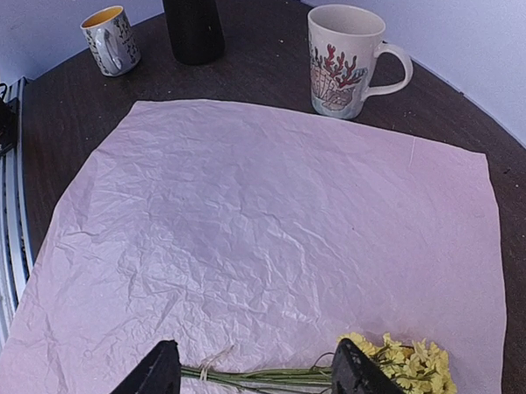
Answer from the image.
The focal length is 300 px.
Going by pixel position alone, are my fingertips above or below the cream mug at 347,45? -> below
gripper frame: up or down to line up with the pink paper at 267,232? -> down
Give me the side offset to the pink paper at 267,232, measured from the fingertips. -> right 1.6 cm
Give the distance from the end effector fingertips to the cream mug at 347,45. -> about 30.8 cm
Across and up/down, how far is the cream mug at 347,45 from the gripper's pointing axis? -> right 10.3 cm / up 12.4 cm
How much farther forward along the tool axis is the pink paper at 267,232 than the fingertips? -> about 20.6 cm
